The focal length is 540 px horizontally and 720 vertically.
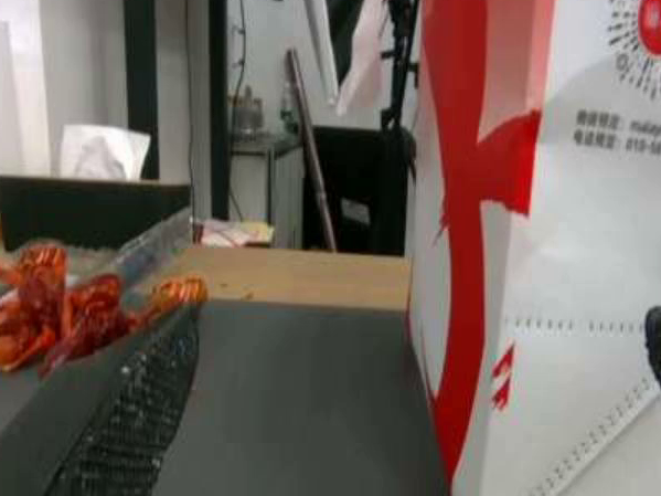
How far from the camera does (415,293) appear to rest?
38.6cm

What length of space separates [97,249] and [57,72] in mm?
263

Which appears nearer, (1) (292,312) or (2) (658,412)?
(2) (658,412)

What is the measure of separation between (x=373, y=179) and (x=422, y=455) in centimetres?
246.2

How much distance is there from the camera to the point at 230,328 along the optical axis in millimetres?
546

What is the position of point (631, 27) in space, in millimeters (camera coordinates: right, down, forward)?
(121, -66, 209)

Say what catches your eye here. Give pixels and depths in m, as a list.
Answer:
- takeout bag (616, 228): 0.219 m

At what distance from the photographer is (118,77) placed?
106.5 centimetres

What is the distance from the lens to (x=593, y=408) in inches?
8.97

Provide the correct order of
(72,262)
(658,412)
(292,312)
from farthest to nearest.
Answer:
(72,262) > (292,312) > (658,412)

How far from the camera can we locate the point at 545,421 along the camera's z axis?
229mm

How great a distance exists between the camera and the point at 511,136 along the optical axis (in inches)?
8.72

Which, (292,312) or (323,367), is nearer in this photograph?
(323,367)

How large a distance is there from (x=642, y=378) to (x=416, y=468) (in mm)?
151

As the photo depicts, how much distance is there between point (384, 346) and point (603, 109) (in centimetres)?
32.7

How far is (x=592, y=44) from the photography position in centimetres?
20.9

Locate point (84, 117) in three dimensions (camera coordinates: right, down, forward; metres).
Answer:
(-0.417, -0.165, 0.965)

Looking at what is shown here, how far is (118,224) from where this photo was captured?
0.768 meters
